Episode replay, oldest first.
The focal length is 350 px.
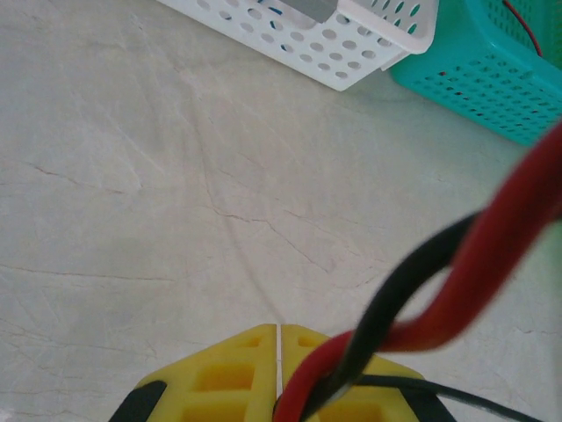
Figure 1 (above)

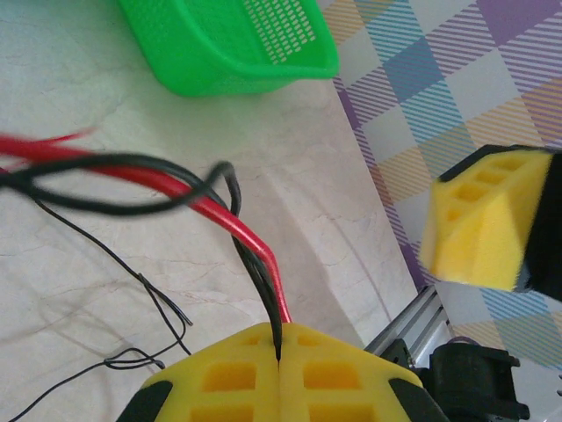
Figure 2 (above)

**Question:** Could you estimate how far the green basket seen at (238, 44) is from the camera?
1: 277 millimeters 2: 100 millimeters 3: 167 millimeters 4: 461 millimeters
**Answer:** 4

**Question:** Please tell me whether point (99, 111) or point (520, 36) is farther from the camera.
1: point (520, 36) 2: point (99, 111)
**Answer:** 1

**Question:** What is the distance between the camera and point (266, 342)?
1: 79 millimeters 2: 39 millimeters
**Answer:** 1

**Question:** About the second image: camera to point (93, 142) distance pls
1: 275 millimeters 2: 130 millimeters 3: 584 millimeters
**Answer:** 1

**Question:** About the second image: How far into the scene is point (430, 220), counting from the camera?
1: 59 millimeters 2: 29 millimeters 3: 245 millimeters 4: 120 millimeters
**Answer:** 4

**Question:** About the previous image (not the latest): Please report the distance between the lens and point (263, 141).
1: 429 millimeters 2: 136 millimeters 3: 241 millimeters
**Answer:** 3

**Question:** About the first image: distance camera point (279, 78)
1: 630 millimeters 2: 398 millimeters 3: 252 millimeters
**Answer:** 3

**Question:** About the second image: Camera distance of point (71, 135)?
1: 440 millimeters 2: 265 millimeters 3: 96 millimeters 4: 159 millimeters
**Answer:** 2

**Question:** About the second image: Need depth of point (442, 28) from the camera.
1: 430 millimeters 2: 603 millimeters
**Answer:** 2

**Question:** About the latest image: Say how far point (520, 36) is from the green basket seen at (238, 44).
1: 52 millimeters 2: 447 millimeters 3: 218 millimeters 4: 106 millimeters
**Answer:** 2

